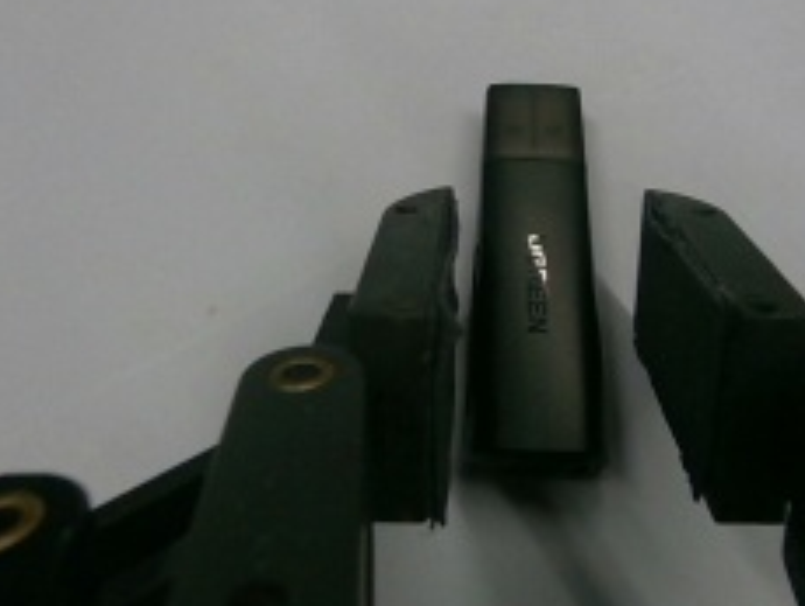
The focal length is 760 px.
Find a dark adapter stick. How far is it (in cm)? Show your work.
Position in the image: (533, 429)
Opposite edges: (477, 280), (593, 280)
Size in the image = 593 − 477 = 116 px
Actual size ≈ 1.4 cm
Depth = focal length × actual size / size in the image = 760 × 1.4 / 116 = 9.2 cm
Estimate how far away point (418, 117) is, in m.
0.133
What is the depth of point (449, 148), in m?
0.129
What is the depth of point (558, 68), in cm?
13.8
